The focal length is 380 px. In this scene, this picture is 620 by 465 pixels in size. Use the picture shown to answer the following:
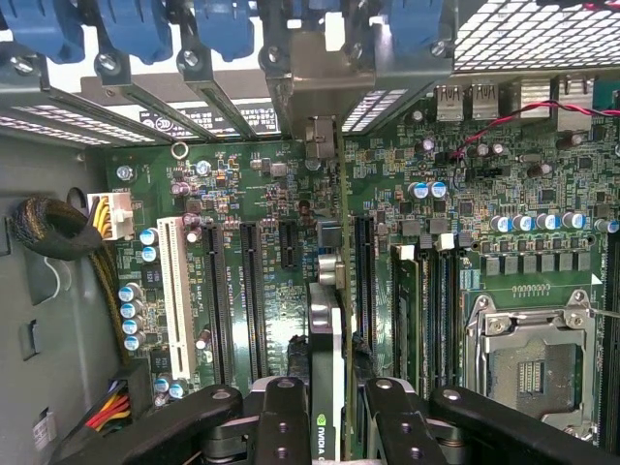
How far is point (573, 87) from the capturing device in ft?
0.57

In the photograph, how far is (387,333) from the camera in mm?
214

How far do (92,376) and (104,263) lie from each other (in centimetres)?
5.7

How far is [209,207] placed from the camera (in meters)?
0.20

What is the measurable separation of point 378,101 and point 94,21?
81 mm

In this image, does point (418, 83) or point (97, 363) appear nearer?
point (418, 83)

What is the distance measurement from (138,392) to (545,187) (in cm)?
24.6

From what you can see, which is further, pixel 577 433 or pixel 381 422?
pixel 577 433

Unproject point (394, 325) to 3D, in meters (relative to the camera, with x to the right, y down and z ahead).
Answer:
(0.048, 0.049, 0.214)

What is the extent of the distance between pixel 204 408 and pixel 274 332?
0.12 metres

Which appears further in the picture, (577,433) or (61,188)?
(577,433)

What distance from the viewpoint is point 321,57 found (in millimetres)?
96

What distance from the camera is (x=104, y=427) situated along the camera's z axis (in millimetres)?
177

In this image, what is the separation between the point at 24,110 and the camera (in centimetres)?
11.2

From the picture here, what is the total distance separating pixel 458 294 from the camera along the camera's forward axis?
0.21 meters

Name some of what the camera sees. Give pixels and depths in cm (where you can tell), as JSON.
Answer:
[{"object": "gpu", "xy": [325, 320]}, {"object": "motherboard", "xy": [282, 184], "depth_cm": 20.5}]

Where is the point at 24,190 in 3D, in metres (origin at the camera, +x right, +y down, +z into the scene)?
(-0.114, -0.019, 0.152)

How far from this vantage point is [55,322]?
6.57 inches
